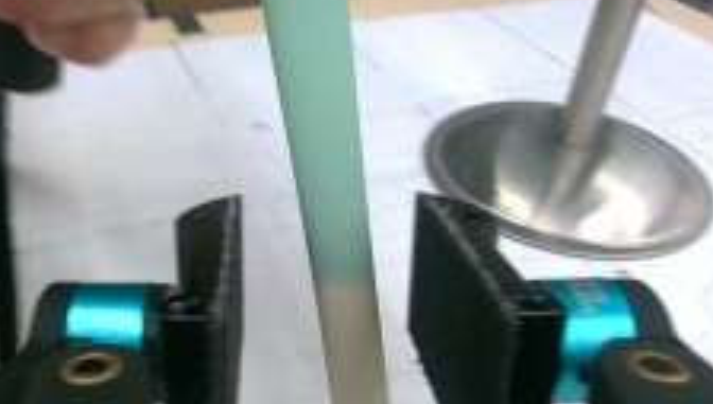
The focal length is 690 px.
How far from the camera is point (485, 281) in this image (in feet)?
0.28

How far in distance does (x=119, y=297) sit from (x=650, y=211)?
1.072ft

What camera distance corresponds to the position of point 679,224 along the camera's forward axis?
14.11 inches

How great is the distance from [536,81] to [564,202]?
156 millimetres

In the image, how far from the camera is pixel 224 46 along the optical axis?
500 mm

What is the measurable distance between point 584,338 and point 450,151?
1.032 ft

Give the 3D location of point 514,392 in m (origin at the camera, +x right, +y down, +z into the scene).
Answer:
(0.017, 0.021, 0.078)

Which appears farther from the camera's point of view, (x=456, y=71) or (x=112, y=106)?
(x=456, y=71)

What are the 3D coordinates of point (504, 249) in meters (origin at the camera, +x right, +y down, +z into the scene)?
(0.068, 0.023, 0.337)

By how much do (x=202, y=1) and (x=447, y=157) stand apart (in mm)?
1586

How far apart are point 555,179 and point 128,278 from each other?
218mm

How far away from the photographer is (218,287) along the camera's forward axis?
0.271 ft

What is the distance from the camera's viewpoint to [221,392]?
79mm

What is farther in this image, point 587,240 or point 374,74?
point 374,74

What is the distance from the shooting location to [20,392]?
7.1 cm

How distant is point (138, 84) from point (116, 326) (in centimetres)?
39.1

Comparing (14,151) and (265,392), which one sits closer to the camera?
(265,392)

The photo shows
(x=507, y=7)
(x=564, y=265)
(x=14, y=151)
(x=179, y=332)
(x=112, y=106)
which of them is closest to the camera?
(x=179, y=332)

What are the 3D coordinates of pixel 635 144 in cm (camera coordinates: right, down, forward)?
(14.8, -3.0, 39.9)

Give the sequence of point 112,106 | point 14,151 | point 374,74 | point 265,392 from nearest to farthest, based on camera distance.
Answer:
point 265,392
point 14,151
point 112,106
point 374,74

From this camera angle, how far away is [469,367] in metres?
0.09

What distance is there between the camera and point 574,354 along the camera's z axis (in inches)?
3.18

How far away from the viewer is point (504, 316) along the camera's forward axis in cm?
7.9
